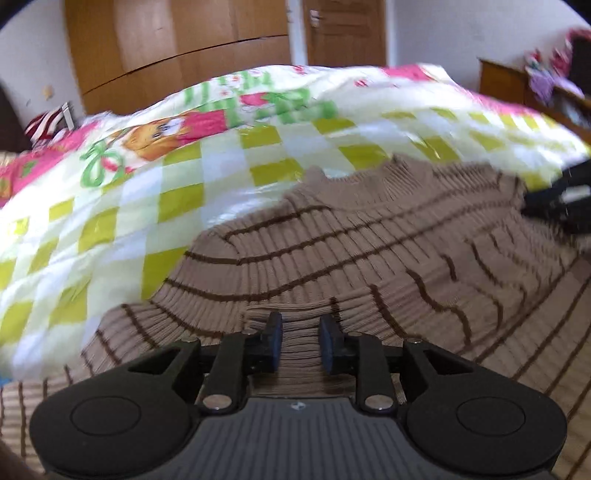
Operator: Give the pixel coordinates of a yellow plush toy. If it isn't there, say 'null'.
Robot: null
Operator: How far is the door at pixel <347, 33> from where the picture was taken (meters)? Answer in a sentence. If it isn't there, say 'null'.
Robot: From the lens, the door at pixel <347, 33> is about 2.01 metres away.
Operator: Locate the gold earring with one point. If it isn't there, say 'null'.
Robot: null
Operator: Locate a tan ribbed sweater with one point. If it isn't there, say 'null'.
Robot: <369, 251>
